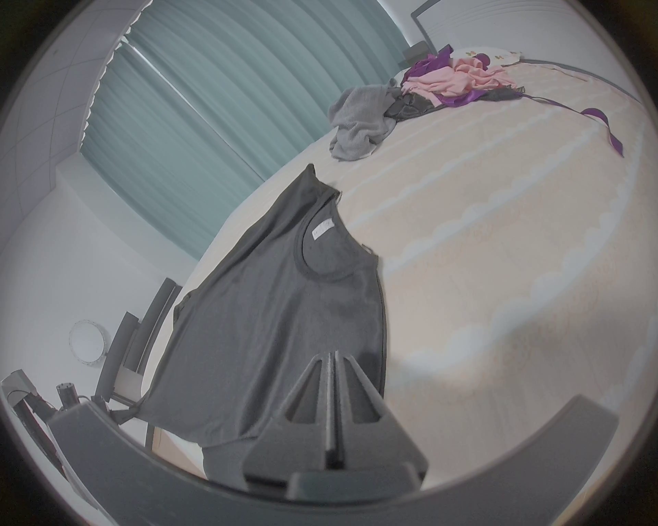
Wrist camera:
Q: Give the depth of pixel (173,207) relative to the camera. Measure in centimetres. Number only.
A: 162.4
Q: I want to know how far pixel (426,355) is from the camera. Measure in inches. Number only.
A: 3.3
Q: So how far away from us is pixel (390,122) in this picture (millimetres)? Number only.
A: 340
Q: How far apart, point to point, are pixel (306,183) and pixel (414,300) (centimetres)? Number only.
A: 23.5
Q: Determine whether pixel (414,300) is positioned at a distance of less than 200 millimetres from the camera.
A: Yes
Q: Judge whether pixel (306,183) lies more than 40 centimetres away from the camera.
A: No
